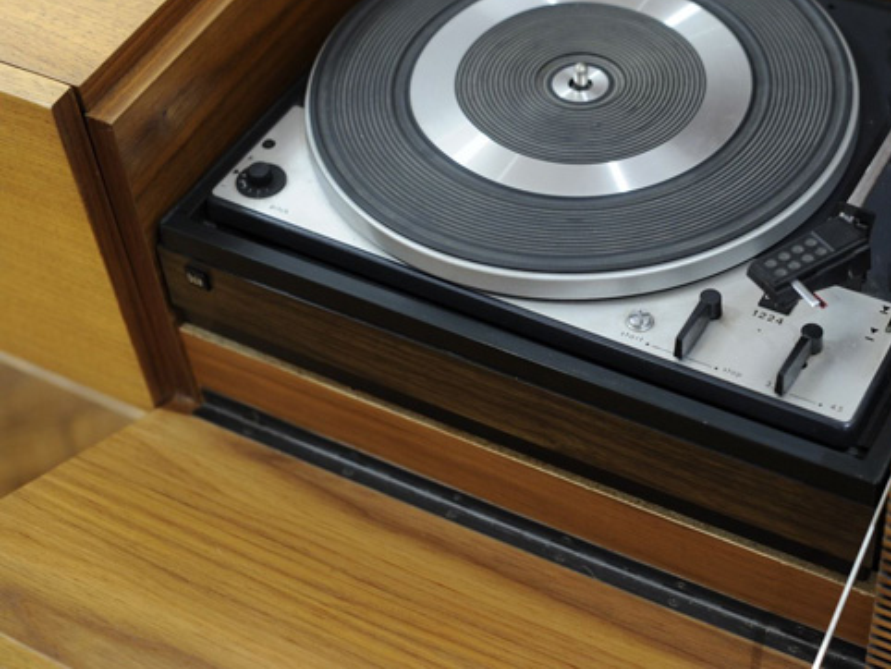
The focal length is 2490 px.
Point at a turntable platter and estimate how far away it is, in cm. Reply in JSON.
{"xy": [581, 111], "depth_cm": 119.9}
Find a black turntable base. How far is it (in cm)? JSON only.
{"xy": [612, 217], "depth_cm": 114.7}
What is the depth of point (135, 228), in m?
1.19
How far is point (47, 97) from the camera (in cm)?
112.3
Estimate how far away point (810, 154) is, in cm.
116.8
